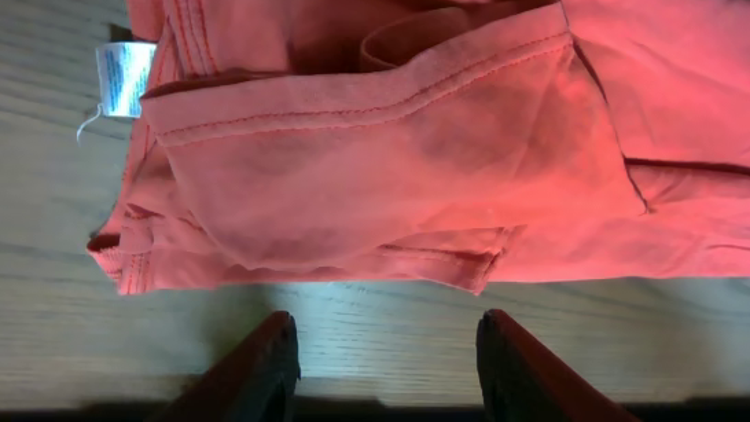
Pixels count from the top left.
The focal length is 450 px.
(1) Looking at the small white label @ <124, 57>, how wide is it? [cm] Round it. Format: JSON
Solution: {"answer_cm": 2}
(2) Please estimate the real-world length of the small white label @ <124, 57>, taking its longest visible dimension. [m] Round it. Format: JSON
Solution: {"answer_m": 0.03}
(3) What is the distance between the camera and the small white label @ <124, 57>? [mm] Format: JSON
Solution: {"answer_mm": 174}
